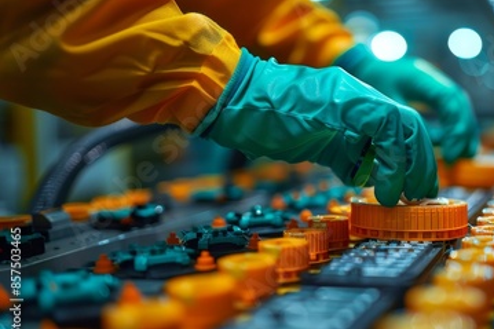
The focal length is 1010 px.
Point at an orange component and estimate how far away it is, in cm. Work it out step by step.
Pixel: (410, 220)
Edges: (351, 220), (467, 220)
Size in the image = 467 − 351 = 116 px
Physical size ≈ 9.7 cm
Distance = focal length × physical size / size in the image = 1010 × 9.7 / 116 = 84.5 cm
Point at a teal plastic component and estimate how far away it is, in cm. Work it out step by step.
Pixel: (72, 289)
Edges: (25, 298), (119, 285)
Size in the image = √((119 − 25)² + (298 − 285)²) = 95 px
Physical size ≈ 6.2 cm
Distance = focal length × physical size / size in the image = 1010 × 6.2 / 95 = 65.9 cm
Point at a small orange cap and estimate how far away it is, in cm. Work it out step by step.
Pixel: (251, 274)
Edges: (224, 256), (274, 292)
Size in the image = √((274 − 224)² + (292 − 256)²) = 62 px
Physical size ≈ 4.1 cm
Distance = focal length × physical size / size in the image = 1010 × 4.1 / 62 = 66.8 cm
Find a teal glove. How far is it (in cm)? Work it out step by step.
Pixel: (322, 124)
Edges: (223, 94), (435, 163)
Size in the image = √((435 − 223)² + (163 − 94)²) = 223 px
Physical size ≈ 18.9 cm
Distance = focal length × physical size / size in the image = 1010 × 18.9 / 223 = 85.6 cm
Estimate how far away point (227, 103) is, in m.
0.850
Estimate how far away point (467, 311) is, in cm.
60.6
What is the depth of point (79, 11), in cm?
78.6
